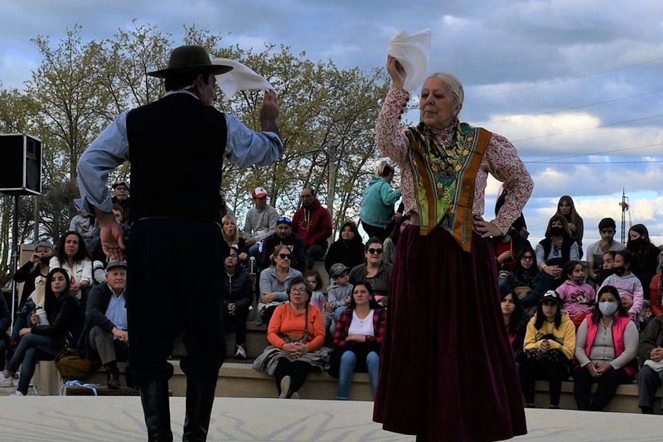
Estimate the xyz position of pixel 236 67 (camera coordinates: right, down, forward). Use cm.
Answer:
(-39, -63, 471)

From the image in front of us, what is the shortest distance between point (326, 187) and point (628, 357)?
876 inches

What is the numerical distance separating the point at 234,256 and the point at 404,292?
24.0ft

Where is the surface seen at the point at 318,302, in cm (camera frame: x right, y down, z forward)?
(-12, 78, 1083)

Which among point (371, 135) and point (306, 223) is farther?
point (371, 135)

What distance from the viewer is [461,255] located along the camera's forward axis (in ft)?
15.5

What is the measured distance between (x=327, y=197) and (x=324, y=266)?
18391 mm

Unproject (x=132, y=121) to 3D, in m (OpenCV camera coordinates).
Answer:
(-0.76, -0.38, 4.42)

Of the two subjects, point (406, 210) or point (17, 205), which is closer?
point (406, 210)

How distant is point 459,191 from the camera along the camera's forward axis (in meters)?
4.75

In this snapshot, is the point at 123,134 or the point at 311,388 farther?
the point at 311,388

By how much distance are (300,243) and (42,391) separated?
314cm

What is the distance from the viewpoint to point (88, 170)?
4.53 m

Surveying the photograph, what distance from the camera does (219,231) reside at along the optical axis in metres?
4.56

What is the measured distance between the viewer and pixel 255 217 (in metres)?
14.9

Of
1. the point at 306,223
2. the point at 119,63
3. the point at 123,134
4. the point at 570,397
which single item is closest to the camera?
the point at 123,134

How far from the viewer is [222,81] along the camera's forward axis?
4.84 m

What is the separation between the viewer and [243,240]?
14.5 m

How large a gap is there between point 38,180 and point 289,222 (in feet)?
12.3

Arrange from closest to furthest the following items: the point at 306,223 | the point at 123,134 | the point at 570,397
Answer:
the point at 123,134 < the point at 570,397 < the point at 306,223

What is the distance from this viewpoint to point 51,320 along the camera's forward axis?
10.7 m

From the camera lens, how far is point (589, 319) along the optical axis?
9.72 metres

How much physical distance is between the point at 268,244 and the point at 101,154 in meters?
8.61
